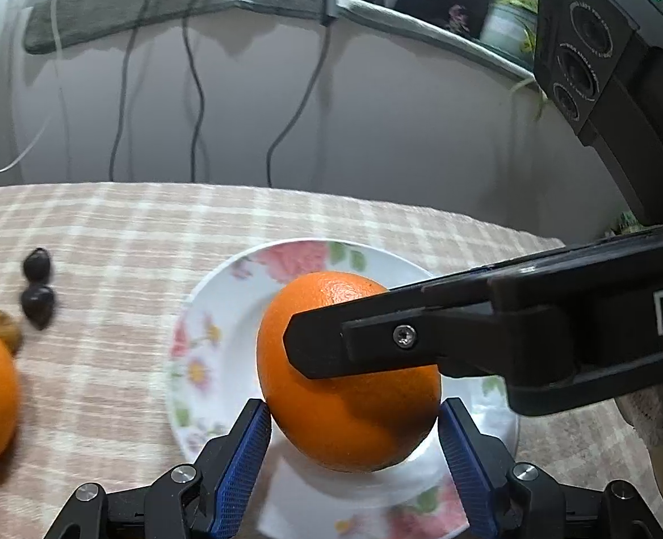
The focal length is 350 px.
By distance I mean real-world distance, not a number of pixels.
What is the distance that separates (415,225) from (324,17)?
0.870 ft

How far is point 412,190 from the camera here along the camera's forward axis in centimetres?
55.4

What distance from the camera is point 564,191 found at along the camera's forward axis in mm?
577

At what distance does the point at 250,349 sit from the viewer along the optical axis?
175 millimetres

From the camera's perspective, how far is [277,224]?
0.279 metres

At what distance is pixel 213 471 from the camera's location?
7.4cm

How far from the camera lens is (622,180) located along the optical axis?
3.58 inches

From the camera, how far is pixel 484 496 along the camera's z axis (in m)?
0.062

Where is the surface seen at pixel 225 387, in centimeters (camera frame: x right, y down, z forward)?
(-5.0, 5.3, 14.9)

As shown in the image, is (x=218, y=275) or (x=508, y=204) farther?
(x=508, y=204)

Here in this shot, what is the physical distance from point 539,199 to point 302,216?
526 millimetres

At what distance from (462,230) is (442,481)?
0.909ft

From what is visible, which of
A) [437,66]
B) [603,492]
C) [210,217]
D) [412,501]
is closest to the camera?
[603,492]

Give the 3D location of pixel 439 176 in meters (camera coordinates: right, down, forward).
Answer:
(0.172, -0.155, 0.538)

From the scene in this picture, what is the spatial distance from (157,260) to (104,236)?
5.6 cm

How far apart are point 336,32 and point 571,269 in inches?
17.65

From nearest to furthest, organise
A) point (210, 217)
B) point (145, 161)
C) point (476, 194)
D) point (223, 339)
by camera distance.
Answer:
1. point (223, 339)
2. point (210, 217)
3. point (145, 161)
4. point (476, 194)

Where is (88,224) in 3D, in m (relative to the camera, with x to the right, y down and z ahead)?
(-0.192, -0.042, 0.227)

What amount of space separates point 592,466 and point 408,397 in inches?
8.12

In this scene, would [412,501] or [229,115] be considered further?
[229,115]

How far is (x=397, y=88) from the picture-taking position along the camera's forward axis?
43.1 cm

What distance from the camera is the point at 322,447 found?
0.097 meters

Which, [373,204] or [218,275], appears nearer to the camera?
[218,275]
